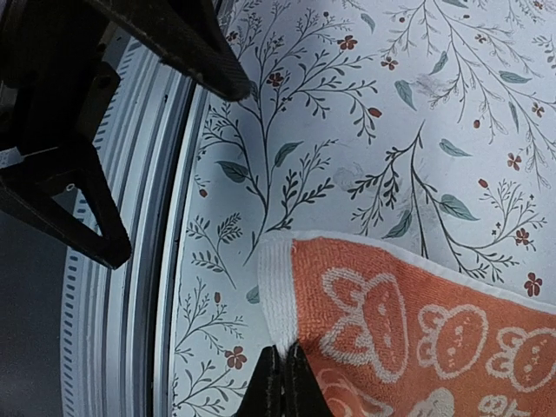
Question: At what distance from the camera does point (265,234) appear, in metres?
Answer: 0.220 m

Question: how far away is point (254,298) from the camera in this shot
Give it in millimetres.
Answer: 210 mm

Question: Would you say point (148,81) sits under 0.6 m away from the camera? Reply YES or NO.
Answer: YES

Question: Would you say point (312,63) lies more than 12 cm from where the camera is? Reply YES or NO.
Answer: YES

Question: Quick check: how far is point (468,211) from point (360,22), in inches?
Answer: 8.0 in

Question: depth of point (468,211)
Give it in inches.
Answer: 7.1 in

